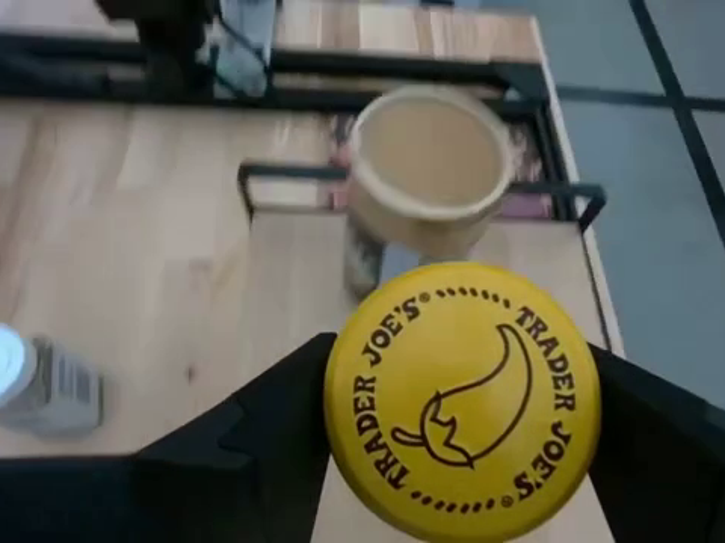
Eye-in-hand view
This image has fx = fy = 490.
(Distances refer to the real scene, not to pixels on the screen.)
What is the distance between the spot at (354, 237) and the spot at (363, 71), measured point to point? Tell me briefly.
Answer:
About 15.1 inches.
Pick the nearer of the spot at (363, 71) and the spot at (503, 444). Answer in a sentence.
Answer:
That would be the spot at (503, 444).
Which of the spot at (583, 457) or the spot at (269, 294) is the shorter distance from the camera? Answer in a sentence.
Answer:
The spot at (583, 457) is in front.
